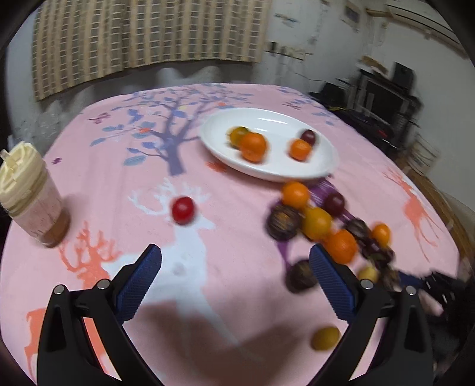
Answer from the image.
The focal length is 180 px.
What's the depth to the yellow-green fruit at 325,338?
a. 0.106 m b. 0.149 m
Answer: a.
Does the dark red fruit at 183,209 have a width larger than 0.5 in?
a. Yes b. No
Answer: a.
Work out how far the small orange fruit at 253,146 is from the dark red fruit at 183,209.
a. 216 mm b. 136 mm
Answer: b.
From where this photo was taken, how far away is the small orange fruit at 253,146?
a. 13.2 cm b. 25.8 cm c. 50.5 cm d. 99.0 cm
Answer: b.
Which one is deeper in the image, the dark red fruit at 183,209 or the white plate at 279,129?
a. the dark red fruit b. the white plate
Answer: b.
